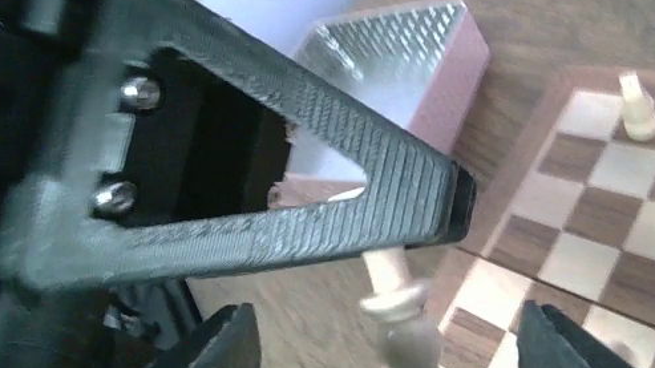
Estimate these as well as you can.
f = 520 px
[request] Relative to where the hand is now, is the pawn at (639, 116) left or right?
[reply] right
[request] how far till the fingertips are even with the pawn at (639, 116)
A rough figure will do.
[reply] 0.18m
